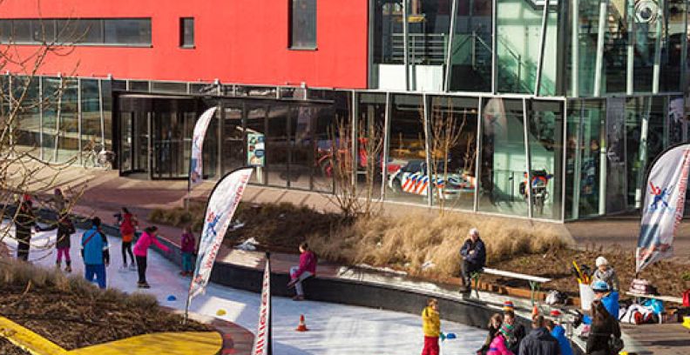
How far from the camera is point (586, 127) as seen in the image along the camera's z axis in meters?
31.8

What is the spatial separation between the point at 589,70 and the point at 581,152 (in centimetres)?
223

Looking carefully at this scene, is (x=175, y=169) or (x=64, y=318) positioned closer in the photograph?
(x=64, y=318)

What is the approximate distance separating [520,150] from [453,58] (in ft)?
10.9

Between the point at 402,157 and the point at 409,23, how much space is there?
391 centimetres

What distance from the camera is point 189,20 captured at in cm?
4104

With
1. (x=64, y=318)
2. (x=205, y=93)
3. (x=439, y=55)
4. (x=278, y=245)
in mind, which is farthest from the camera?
(x=205, y=93)

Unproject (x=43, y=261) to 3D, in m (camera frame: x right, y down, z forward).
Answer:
(-7.08, 1.97, 28.02)

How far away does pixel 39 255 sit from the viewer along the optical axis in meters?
29.2

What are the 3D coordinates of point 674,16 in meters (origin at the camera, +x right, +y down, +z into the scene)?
(9.84, -4.80, 35.28)

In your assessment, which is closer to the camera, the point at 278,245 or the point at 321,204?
the point at 278,245

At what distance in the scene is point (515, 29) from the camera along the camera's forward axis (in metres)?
32.1

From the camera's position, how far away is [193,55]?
134 feet

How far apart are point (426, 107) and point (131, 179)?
511 inches

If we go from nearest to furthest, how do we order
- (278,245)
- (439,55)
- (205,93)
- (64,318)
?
(64,318) → (278,245) → (439,55) → (205,93)

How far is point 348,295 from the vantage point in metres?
23.6

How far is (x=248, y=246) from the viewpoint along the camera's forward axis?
89.9ft

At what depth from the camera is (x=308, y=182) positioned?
37.1 m

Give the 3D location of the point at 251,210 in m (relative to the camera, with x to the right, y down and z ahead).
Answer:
(-2.45, 0.85, 31.16)

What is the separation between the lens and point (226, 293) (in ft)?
81.5

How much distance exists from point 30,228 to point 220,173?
1529cm

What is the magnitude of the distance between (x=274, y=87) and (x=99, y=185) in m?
7.35

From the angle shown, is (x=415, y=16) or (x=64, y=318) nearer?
(x=64, y=318)
